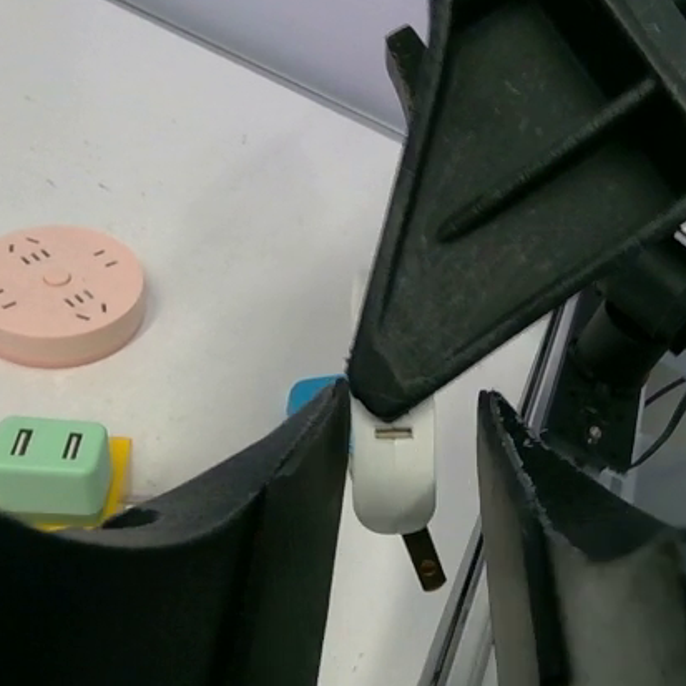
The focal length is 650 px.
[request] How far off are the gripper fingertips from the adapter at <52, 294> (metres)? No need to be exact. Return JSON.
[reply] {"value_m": 0.34}
